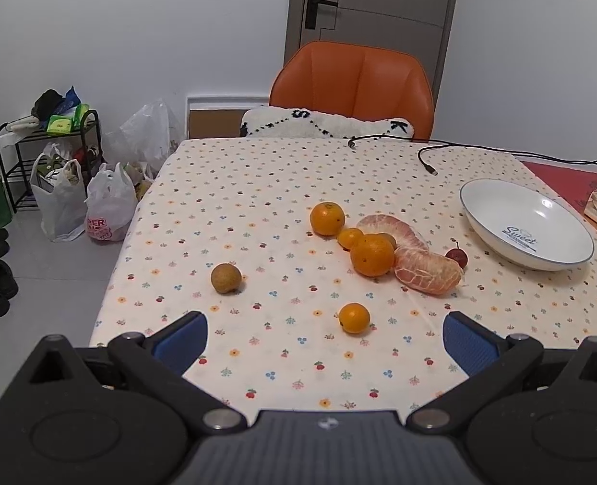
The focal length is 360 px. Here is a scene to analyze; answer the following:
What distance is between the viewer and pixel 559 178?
2.135ft

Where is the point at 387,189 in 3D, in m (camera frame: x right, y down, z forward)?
(0.129, -0.077, 0.507)

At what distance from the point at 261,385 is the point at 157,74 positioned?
70.36 inches

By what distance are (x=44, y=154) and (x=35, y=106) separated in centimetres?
28.4

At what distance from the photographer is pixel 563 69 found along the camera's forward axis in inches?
36.03

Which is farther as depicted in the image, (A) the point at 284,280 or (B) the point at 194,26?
(B) the point at 194,26

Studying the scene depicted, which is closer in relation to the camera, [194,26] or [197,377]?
[197,377]

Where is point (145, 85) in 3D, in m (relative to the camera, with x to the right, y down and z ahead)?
(-0.807, -0.797, 1.604)

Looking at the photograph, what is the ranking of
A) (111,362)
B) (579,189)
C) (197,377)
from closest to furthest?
1. (111,362)
2. (197,377)
3. (579,189)

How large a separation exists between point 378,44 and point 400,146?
51.16 inches

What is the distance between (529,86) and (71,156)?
2132 mm

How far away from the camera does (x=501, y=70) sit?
1264 mm

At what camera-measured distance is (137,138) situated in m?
1.502

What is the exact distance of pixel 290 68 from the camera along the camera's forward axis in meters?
0.968

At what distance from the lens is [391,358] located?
0.271 meters

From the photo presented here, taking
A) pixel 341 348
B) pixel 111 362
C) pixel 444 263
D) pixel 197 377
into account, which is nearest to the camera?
pixel 111 362

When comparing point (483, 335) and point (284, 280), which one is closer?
point (483, 335)

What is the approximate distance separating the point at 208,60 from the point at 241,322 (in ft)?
5.488

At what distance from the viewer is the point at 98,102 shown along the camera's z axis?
159.7cm

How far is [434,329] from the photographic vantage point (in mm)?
296

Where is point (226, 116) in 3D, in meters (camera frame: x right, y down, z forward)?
(-0.366, -0.621, 1.676)

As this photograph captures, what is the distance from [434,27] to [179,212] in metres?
1.845

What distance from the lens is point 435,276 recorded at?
12.70 inches
